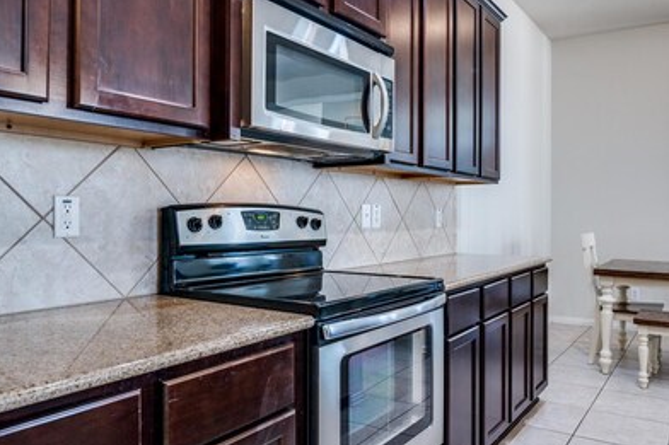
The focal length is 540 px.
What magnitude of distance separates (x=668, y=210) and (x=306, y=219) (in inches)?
165

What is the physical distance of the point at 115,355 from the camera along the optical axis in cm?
102

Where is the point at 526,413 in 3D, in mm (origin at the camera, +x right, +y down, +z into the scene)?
(1050, 1042, 2898)

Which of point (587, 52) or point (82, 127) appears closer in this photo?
point (82, 127)

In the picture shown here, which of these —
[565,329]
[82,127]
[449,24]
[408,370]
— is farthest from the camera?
[565,329]

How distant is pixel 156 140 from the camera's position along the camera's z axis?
5.12 feet

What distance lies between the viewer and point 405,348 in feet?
5.71

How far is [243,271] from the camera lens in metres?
1.86

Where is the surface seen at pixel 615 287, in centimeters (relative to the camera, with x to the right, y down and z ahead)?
(215, 50, 402)

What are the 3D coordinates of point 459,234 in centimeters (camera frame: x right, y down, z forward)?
(82, 8, 349)

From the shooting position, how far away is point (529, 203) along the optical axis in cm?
485

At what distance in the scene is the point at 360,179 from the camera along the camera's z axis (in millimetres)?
2567

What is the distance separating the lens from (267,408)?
4.10 feet

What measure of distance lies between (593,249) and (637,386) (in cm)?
108

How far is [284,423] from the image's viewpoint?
4.24 ft

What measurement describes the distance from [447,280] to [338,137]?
0.70 m

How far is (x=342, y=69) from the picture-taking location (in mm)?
1862

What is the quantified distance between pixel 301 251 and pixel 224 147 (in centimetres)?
52

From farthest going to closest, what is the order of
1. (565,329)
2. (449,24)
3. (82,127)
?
(565,329), (449,24), (82,127)

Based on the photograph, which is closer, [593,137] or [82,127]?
[82,127]

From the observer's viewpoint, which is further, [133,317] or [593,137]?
[593,137]

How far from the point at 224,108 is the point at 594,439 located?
242 cm

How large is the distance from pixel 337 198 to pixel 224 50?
3.37 feet
